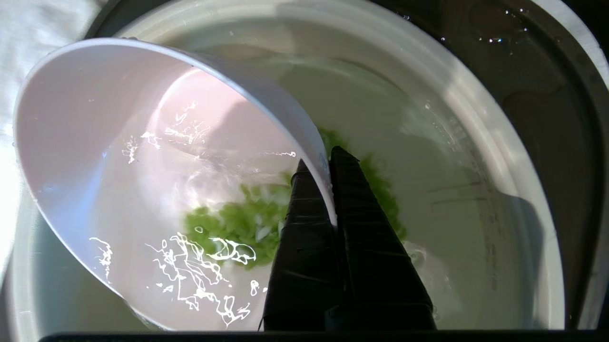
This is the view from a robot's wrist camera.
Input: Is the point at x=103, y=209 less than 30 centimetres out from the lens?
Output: Yes.
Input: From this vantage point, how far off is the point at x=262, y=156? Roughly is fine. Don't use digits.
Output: Fifteen centimetres.
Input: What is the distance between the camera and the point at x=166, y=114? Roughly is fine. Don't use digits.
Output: Fifteen centimetres.
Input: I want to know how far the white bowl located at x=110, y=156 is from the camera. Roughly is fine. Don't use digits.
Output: Sixteen centimetres.
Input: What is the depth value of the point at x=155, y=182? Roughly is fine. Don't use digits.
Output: Seventeen centimetres.
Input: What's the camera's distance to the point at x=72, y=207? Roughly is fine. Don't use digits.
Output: Fifteen centimetres.
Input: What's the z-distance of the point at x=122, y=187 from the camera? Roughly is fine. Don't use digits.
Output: Sixteen centimetres.
